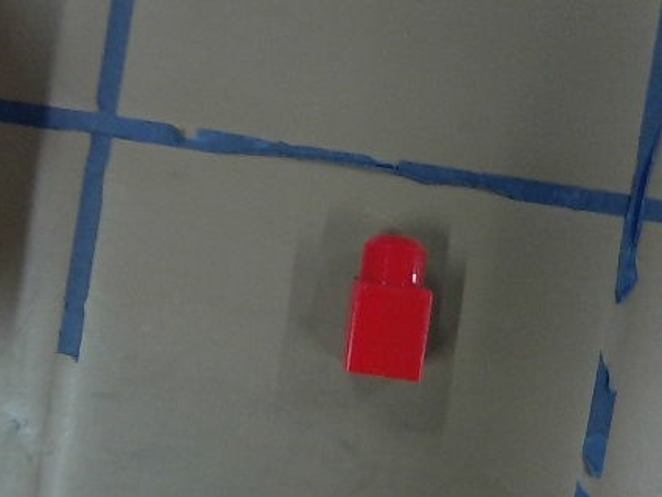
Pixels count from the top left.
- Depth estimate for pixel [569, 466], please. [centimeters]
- 33 cm
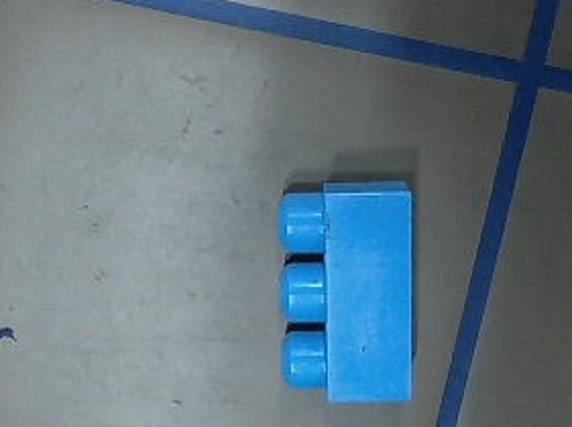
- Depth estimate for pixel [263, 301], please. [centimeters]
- 44 cm
